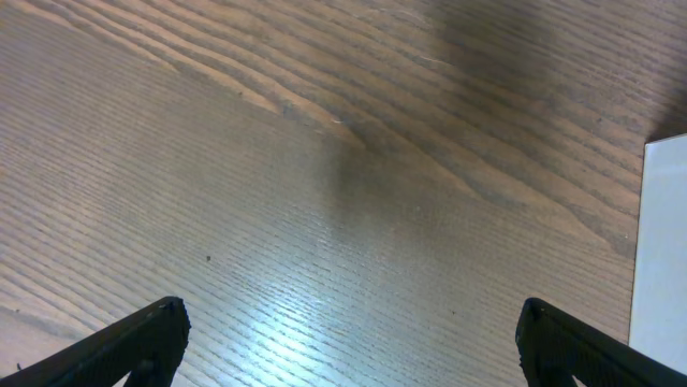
Query: How much is the distance from pixel x=212, y=241 to pixel x=258, y=361? Measure in cm. Tell me briefly.
Result: 8.2 centimetres
Query: How much is the distance from pixel x=63, y=160 to pixel x=88, y=45? Measure in cm. Tell me briefly.
Result: 8.1 centimetres
Query: How much is the distance from pixel x=661, y=167 to pixel x=338, y=183? Measure in cm. Tell me briefly.
Result: 19.4 centimetres
Query: How far is pixel x=258, y=361 from me, looking through this camera? Measure in cm. Tell me briefly.
Result: Roughly 21.9 centimetres from the viewpoint.
Query: Where along the depth axis is pixel x=212, y=241, counting from the camera? Measure in cm. Answer in a sentence.
Result: I'd say 22.6 centimetres.
Query: Say whether pixel x=338, y=183 is located less than 10 centimetres from the camera that shot this. True or false?
Result: False
Query: Estimate the camera's range to pixel x=63, y=160. Measure in cm. Answer in a sentence.
Result: I'd say 23.6 centimetres.
